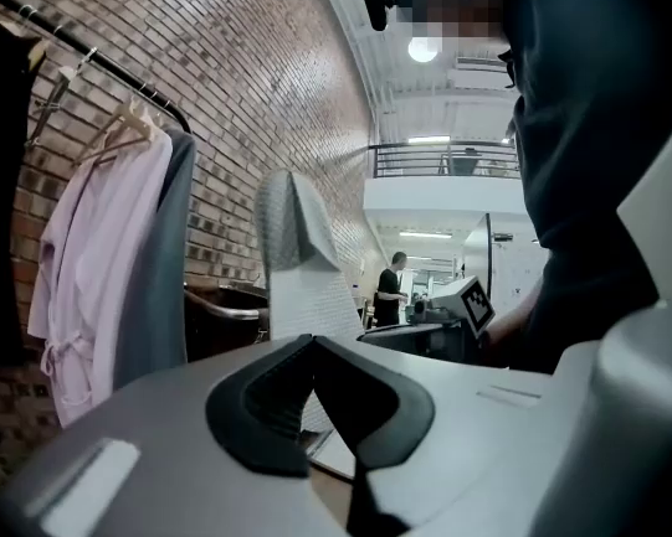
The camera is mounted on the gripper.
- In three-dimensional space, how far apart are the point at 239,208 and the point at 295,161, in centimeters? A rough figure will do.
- 65 centimeters
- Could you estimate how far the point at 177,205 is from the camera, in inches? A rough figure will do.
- 8 inches
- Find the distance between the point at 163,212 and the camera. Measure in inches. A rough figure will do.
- 7 inches
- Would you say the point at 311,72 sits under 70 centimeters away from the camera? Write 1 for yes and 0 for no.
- 0
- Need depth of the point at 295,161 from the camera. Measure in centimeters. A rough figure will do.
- 120 centimeters
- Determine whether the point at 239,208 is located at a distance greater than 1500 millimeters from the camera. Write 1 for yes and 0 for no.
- 0
